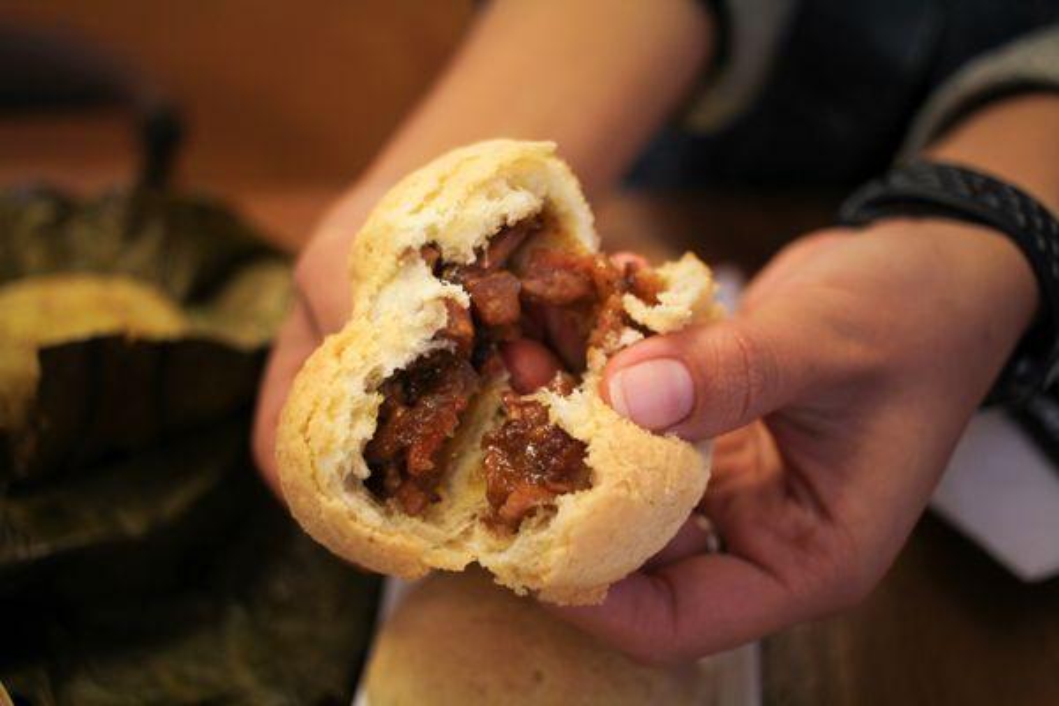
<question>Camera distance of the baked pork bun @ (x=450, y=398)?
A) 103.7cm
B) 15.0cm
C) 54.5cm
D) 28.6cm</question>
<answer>D) 28.6cm</answer>
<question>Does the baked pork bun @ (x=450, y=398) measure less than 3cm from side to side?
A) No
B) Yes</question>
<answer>A) No</answer>
